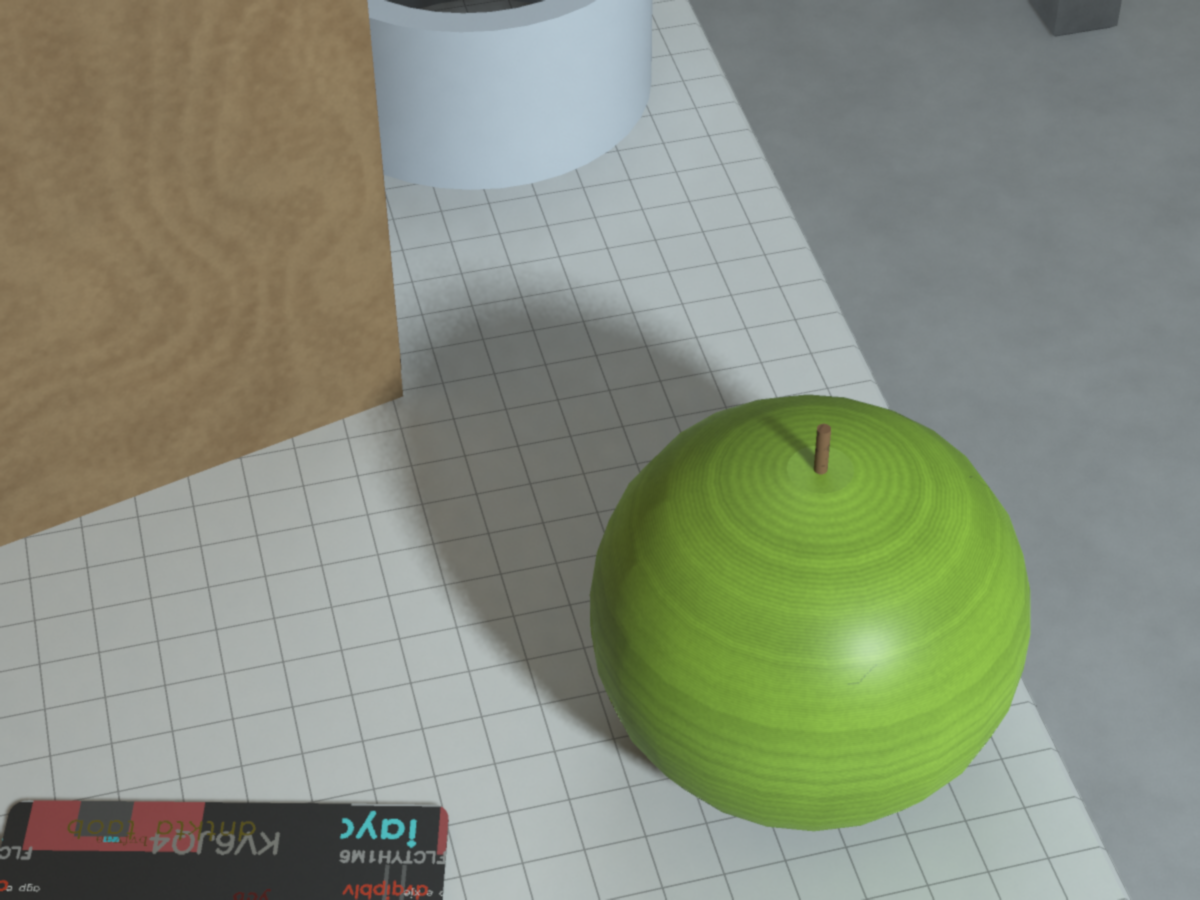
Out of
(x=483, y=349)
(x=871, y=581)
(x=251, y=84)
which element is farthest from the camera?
(x=483, y=349)

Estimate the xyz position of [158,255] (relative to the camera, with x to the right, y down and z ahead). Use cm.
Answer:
(-9.0, -4.0, 47.8)

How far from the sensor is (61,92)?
17.36 inches

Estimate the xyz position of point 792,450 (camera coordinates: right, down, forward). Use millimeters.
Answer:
(34, 0, 420)

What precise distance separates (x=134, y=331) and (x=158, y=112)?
5.3cm

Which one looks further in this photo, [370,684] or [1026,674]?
[1026,674]

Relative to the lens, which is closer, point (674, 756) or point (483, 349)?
point (674, 756)

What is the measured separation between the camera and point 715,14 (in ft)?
6.089

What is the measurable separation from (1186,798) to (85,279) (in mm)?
979

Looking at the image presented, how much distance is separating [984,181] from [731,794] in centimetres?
133.4

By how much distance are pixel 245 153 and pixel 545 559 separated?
10.7cm

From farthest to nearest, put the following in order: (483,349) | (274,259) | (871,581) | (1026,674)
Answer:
(1026,674) > (483,349) > (274,259) > (871,581)

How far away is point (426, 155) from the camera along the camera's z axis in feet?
1.924

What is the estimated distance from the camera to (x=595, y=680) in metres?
0.480

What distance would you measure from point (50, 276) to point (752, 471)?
15.1 centimetres

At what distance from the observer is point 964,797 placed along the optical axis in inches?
18.08

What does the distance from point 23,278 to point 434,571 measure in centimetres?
10.6

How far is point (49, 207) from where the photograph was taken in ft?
1.498

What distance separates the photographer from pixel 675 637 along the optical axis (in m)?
0.412

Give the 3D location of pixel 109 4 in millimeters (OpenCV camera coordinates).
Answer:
(-91, -83, 434)

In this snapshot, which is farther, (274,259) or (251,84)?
(274,259)

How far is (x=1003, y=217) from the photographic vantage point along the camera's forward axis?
1678mm

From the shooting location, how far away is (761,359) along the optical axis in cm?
54.8
